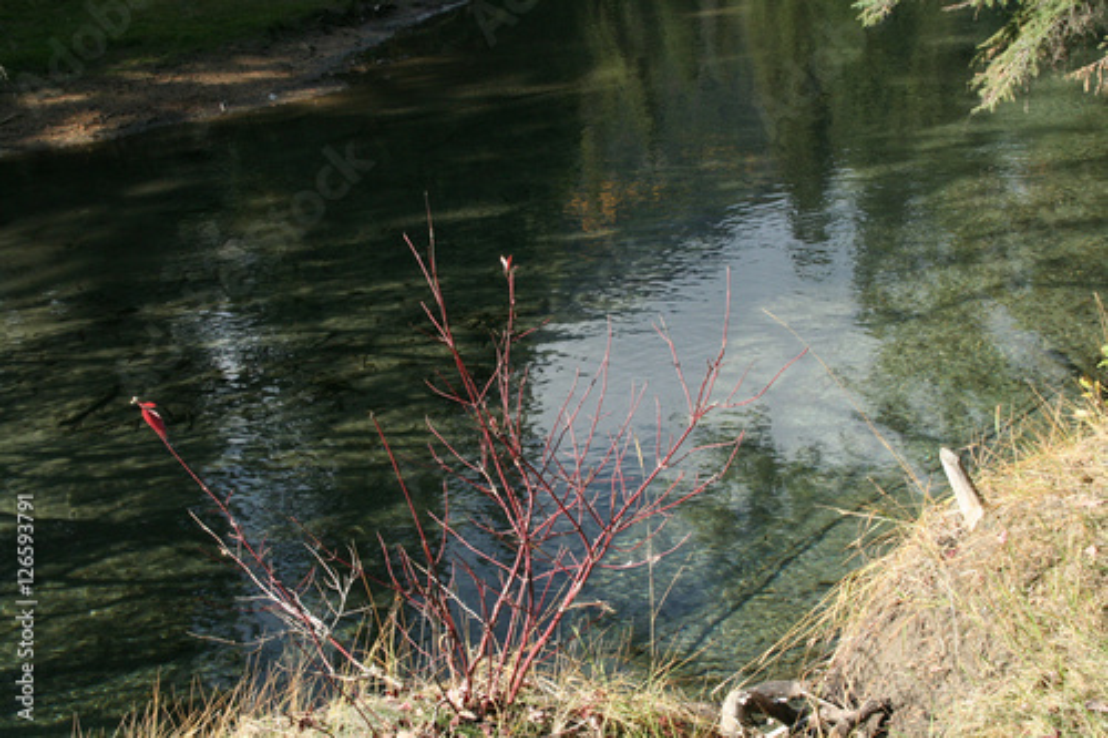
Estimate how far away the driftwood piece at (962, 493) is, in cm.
377.7
